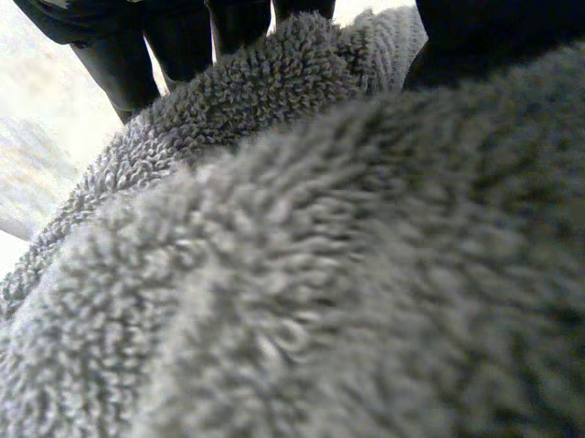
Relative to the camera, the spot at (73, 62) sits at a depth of 418 millimeters.
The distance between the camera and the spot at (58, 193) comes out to 435 millimeters.
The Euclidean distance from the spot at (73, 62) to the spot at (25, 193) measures 167 millimeters.
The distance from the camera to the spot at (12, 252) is 410 millimeters.
